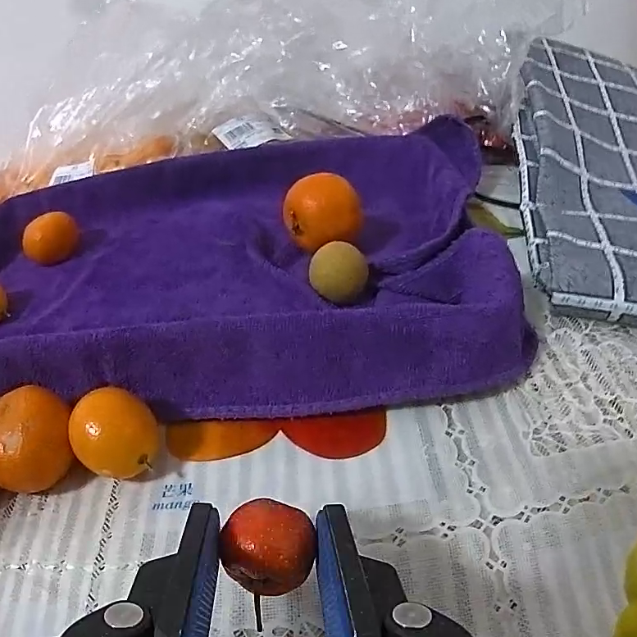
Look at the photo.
1. Which side, right or left, should the arm veer to avoid clipping the orange located at <22, 429>?
right
2. In the camera image, is it false that the orange located at <22, 429> isn't on the yellow-green fruit located at <337, 270>'s left?
yes
3. If this picture were rotated 90 degrees clockwise, which of the yellow-green fruit located at <337, 270> or the orange located at <22, 429> would be further left?
the orange
